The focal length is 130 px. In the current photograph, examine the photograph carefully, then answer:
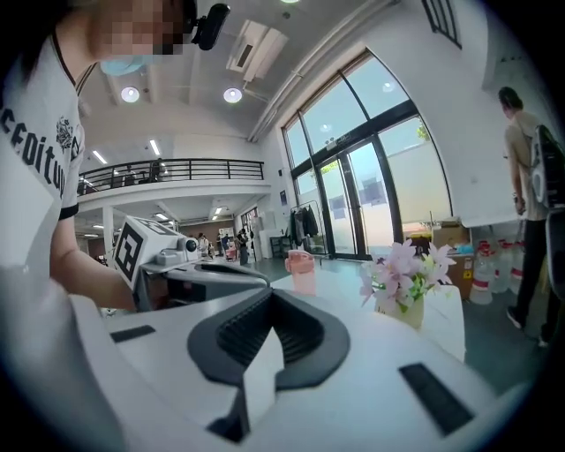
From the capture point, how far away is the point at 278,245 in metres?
4.339

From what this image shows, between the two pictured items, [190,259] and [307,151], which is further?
[307,151]

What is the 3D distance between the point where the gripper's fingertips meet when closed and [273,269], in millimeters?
3482

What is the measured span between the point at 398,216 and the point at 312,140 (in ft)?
9.173

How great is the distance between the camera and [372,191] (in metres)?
2.244

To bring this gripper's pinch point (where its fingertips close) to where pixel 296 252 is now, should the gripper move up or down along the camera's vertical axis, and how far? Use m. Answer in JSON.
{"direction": "down", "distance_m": 0.034}

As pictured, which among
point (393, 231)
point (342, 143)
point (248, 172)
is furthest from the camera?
point (248, 172)

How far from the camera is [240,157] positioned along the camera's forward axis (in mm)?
4518

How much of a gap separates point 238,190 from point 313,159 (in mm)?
2538

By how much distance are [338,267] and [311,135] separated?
3.460m

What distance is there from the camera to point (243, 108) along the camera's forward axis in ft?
11.892

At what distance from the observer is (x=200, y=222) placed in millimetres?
5450

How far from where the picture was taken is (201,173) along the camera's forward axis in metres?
3.824

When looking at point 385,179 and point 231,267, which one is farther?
point 385,179

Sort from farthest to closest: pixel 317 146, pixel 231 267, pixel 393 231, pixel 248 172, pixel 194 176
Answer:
pixel 248 172 > pixel 194 176 > pixel 317 146 > pixel 393 231 > pixel 231 267

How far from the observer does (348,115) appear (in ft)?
7.301

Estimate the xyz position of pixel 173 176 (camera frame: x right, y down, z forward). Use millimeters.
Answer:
(-3147, -1523, 3371)

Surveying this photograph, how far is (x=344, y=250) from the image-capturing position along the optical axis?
9.678ft

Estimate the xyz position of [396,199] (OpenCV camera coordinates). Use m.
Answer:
(2.136, -0.452, 1.855)

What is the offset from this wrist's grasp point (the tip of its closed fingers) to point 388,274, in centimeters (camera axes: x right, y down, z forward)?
(21.8, 4.0, 9.0)

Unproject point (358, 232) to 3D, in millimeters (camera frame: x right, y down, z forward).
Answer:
(1795, 154, 2606)

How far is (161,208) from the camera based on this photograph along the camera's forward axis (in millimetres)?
4010

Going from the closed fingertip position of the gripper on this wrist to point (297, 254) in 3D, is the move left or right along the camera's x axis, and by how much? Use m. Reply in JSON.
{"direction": "right", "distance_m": 0.079}

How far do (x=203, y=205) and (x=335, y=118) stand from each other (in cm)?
516.1

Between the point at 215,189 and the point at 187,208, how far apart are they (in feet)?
5.977

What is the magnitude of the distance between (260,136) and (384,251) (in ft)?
18.095

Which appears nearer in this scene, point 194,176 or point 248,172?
point 194,176
